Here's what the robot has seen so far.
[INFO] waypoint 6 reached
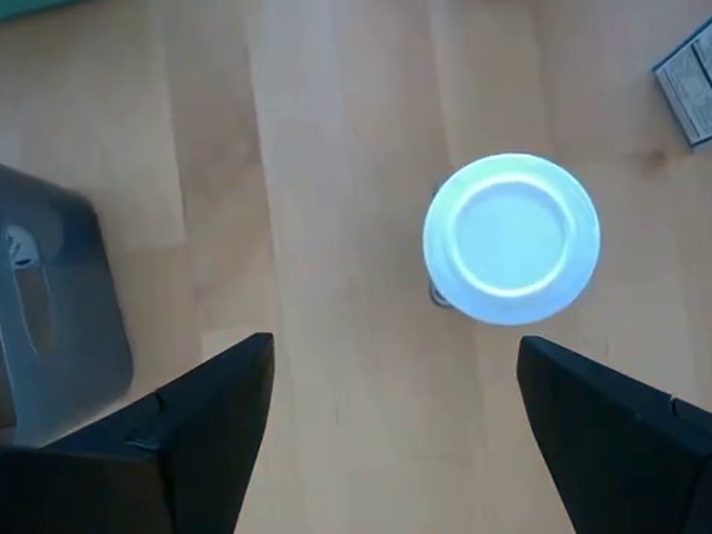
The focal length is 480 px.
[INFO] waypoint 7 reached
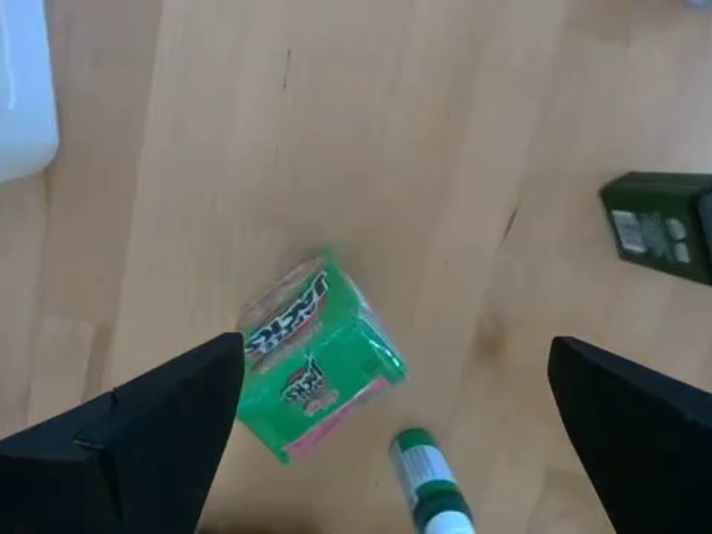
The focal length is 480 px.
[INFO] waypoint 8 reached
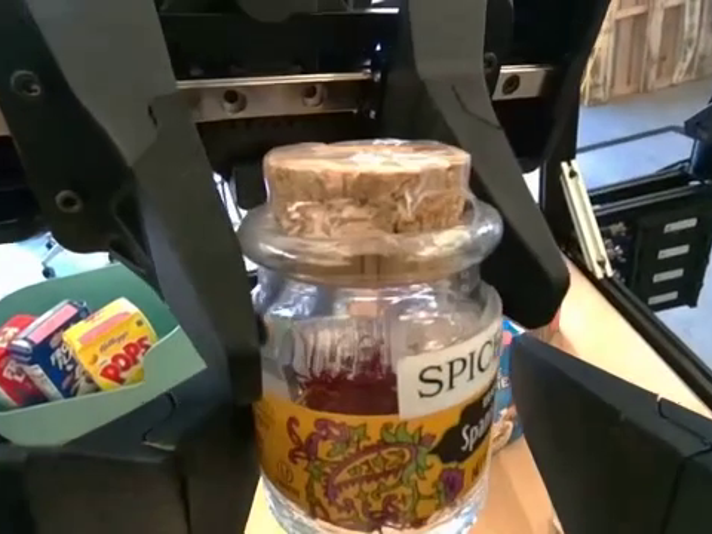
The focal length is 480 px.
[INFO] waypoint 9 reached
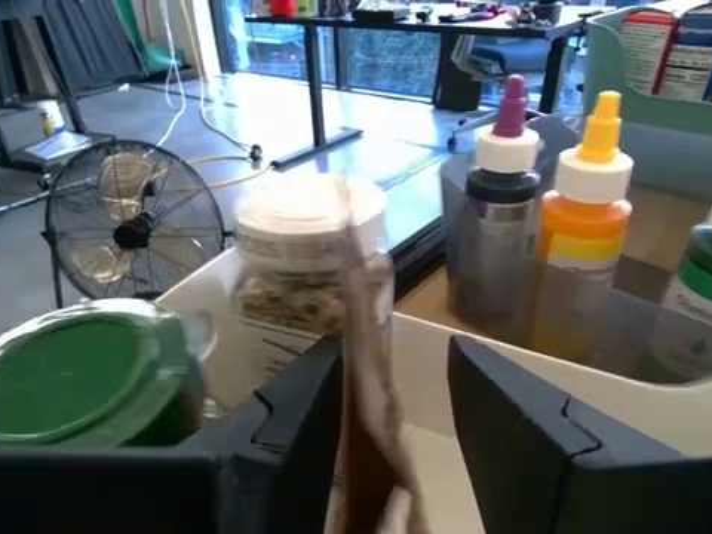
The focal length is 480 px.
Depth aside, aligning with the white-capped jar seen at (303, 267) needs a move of 0.9 inches to the left and 0.5 inches up.
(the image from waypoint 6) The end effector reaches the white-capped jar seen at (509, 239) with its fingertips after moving 1.2 inches to the right, 0.8 inches up and 0.8 inches forward.
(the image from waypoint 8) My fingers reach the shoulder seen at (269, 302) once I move 0.8 inches to the left, 1.1 inches up and 1.4 inches back.
